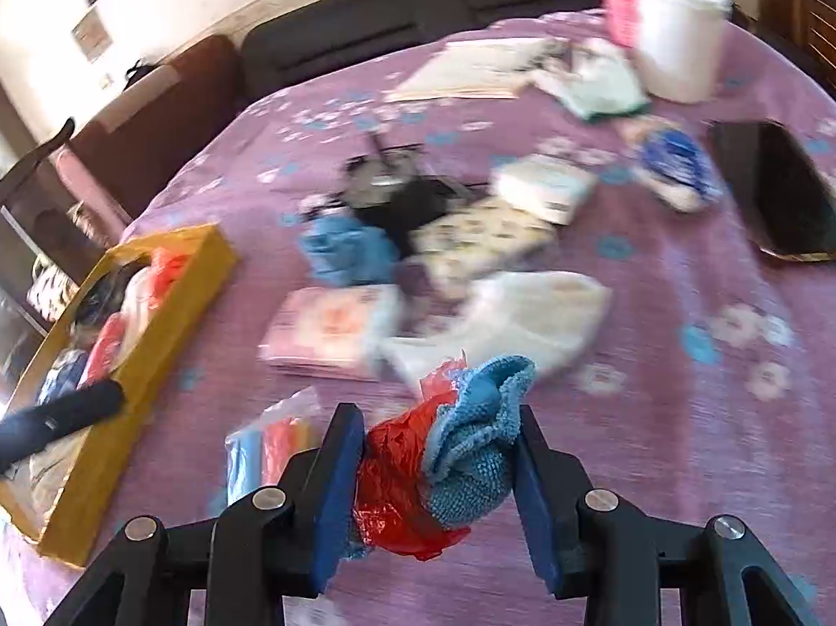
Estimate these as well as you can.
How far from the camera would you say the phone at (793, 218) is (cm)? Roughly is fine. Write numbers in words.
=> twenty centimetres
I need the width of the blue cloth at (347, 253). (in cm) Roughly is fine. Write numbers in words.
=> six centimetres
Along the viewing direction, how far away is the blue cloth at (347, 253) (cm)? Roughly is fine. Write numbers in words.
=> twenty-five centimetres
